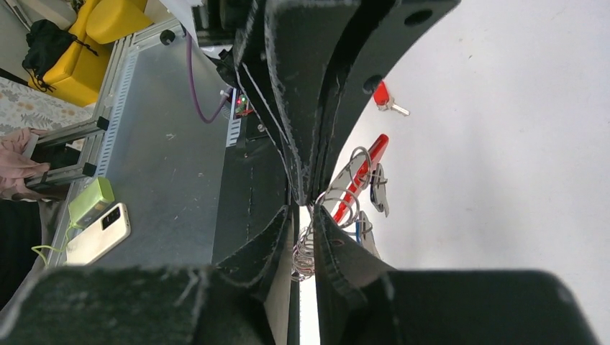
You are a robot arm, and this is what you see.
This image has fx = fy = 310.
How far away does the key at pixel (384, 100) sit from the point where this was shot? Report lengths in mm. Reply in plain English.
Roughly 470 millimeters from the viewpoint.
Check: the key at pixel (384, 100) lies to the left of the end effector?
no
